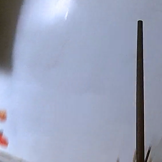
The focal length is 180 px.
What is the distance between the camera and the spot at (26, 102)? Use a full sentence.
Answer: The estimated depth of the spot at (26, 102) from the camera is 15.9 inches.
Say the depth of the spot at (82, 113). Use a full sentence.
Answer: From the viewpoint of this photo, the spot at (82, 113) is 14.2 inches away.
Give me the range from the camera to the spot at (41, 48). Use a full sentence.
Answer: The distance from the camera to the spot at (41, 48) is 13.4 inches.
Find the depth of the spot at (147, 151). Use a full sentence.
Answer: The distance from the camera to the spot at (147, 151) comes out to 13.4 inches.
Is the separation between the spot at (51, 159) and the camera under 8 inches? True or false?
Answer: false
camera to the spot at (5, 108) distance pls
Use a full sentence.
Answer: In this image, the depth of the spot at (5, 108) is roughly 17.2 inches.
